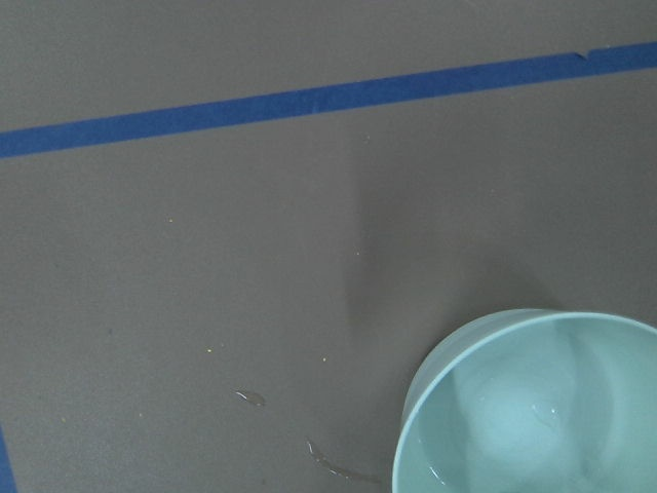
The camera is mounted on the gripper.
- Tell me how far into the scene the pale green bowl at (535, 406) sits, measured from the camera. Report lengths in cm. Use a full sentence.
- From the lens, the pale green bowl at (535, 406) is about 20.7 cm away.
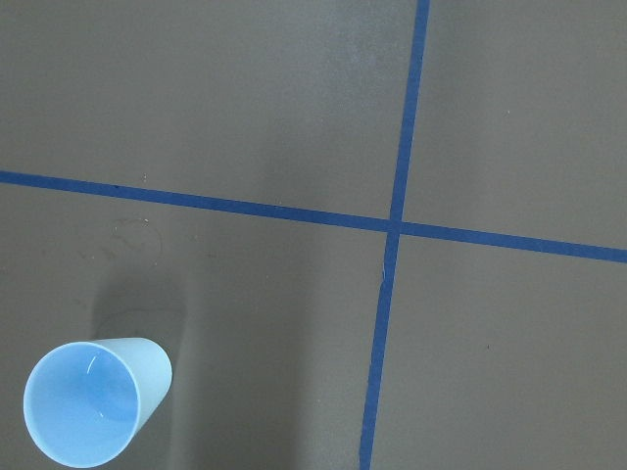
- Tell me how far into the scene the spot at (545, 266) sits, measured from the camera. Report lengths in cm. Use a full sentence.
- From the lens, the spot at (545, 266) is about 35.5 cm away.
